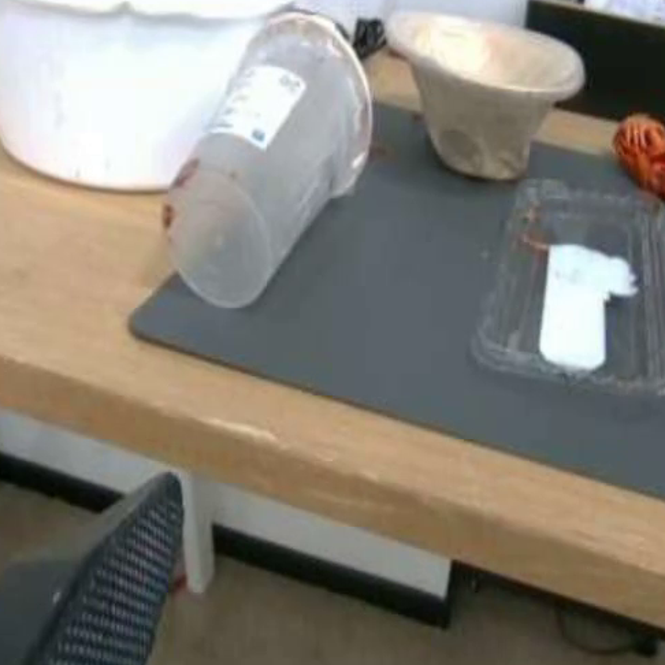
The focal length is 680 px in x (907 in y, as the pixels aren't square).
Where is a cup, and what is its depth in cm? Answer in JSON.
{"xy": [286, 144], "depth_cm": 34.0}
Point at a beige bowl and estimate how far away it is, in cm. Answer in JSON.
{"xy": [474, 110], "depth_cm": 46.7}
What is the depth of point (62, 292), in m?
0.340
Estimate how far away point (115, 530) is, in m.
0.097
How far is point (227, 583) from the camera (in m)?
1.220
